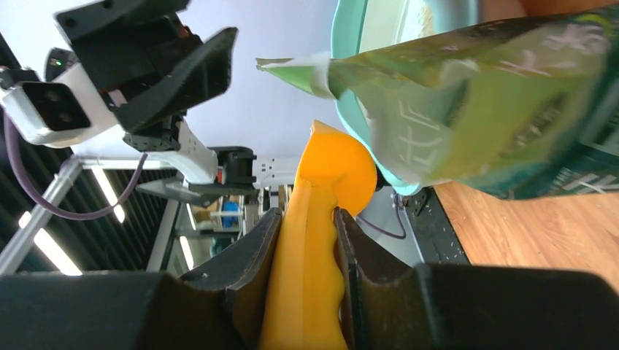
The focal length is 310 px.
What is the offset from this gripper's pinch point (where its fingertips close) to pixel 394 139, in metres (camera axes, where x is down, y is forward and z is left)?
(-0.039, 0.050, -0.062)

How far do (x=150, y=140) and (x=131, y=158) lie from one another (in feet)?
2.35

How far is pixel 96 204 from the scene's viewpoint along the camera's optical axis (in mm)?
3124

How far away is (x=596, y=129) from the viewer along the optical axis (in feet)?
0.69

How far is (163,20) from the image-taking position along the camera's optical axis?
284mm

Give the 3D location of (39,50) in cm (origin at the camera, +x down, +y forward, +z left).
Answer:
(-30.0, 75.7, 65.3)

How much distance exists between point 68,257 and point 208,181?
2.84 meters

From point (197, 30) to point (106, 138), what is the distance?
47.6 cm

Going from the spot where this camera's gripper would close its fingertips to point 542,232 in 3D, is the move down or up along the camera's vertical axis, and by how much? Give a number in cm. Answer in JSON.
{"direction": "down", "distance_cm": 5.0}

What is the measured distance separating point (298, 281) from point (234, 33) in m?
0.20

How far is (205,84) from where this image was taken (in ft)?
0.90

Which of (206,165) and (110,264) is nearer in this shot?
(206,165)

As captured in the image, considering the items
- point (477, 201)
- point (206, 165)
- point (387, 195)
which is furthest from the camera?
point (387, 195)

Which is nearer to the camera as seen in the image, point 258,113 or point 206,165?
point 206,165

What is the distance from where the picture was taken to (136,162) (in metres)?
1.03

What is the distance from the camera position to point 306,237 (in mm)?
107

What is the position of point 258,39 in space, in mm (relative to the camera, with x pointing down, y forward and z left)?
(-331, 773, 119)

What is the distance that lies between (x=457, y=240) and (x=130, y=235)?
3876mm

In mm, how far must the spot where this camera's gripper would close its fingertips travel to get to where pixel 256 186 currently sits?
486

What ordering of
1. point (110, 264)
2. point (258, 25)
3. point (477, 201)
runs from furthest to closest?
point (110, 264), point (258, 25), point (477, 201)

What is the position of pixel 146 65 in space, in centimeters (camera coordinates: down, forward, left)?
(-9.3, 27.0, 13.9)

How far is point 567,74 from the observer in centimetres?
19.3

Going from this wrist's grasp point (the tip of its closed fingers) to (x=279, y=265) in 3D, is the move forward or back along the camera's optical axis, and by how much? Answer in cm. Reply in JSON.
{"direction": "back", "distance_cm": 5.2}

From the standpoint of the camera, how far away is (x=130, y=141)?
0.41 meters

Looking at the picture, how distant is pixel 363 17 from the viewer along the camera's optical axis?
744 millimetres

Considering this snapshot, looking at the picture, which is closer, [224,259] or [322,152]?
[224,259]

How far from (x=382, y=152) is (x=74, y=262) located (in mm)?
3401
